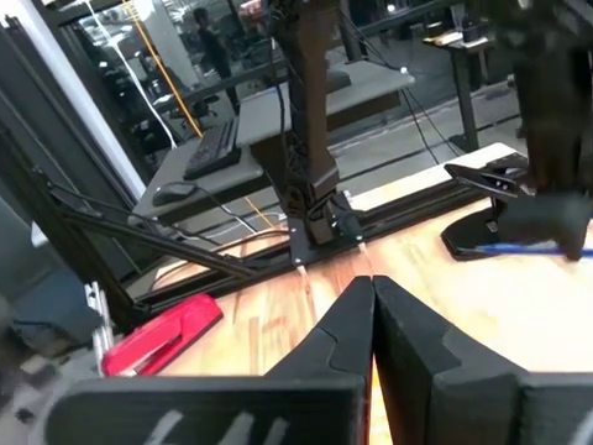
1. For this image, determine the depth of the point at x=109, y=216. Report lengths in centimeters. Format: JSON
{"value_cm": 63}
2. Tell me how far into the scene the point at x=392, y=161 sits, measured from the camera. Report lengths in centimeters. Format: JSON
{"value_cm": 293}
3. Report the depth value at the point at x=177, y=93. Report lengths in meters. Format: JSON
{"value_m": 3.48}
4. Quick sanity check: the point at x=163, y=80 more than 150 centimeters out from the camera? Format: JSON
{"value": true}
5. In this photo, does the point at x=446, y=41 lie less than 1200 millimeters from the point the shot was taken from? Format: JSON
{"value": false}
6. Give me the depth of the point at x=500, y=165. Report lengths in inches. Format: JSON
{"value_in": 26}
